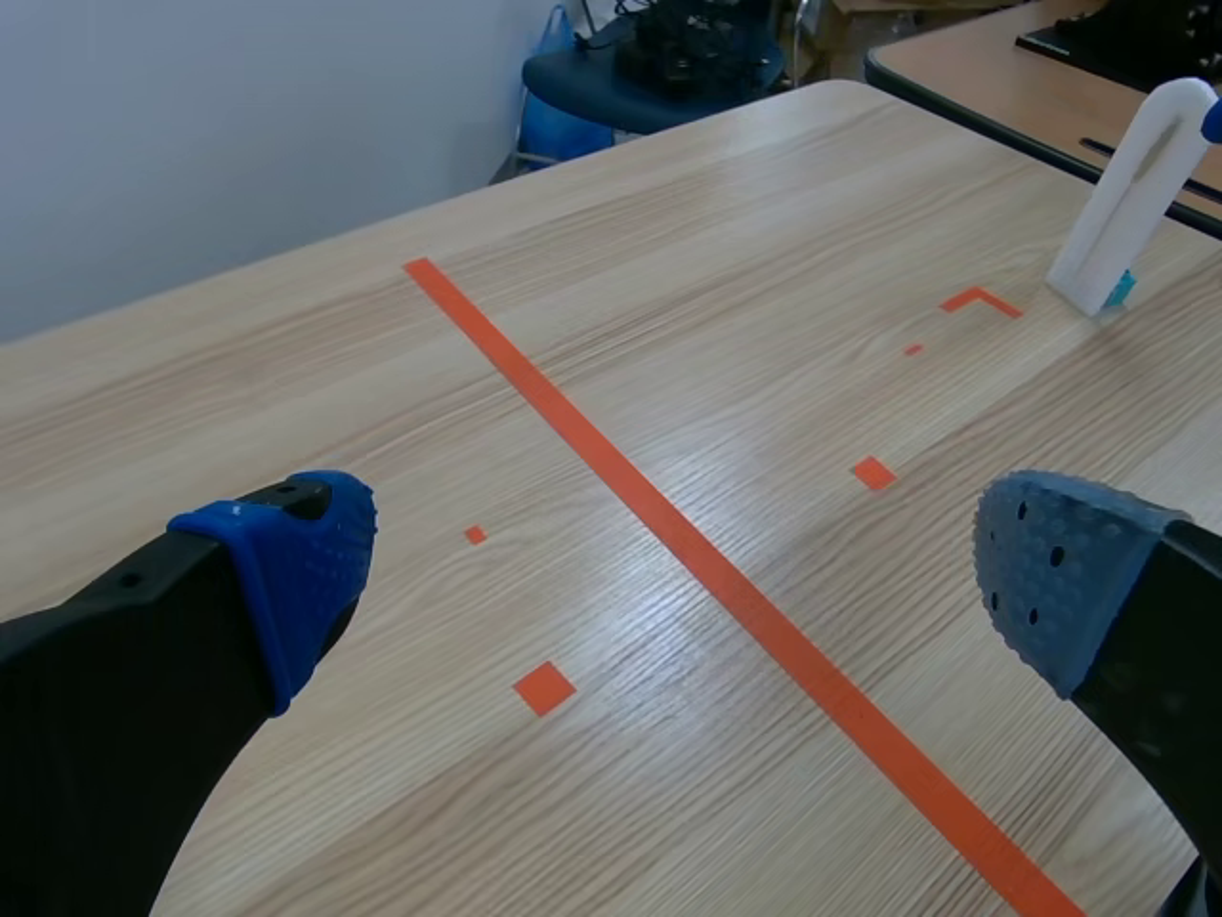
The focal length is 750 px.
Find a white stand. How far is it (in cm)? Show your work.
Position in the image: (1127, 191)
Opposite edges: (1103, 172), (1166, 211)
Span in the image = sqrt((1166 - 1103)^2 + (211 - 172)^2) = 74 px
Actual span: about 4.5 cm
Distance from the camera = focal length * actual span / span in the image = 750 * 4.5 / 74 = 45.6 cm
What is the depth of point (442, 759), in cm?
30.4
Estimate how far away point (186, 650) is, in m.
0.079
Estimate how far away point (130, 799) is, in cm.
7.2
